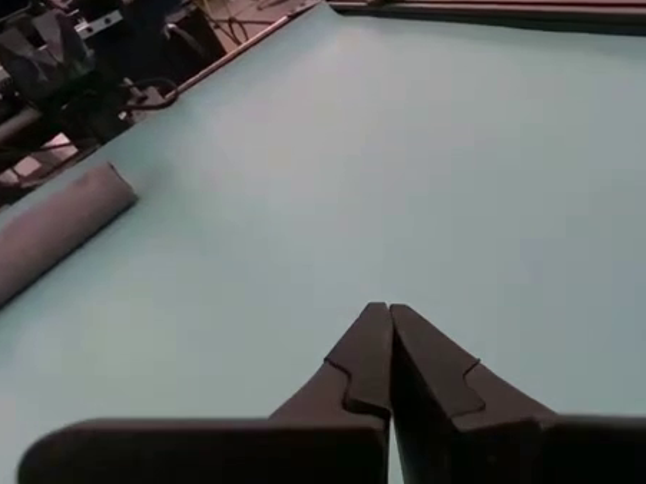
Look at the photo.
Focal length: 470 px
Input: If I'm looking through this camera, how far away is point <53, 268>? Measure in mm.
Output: 519
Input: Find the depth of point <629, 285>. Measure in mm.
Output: 197
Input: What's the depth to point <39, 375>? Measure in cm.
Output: 36.5
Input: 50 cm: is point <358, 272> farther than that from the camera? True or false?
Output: False.
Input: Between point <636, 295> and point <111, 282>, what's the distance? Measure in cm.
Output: 39.7
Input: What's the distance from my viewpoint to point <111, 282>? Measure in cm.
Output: 42.2
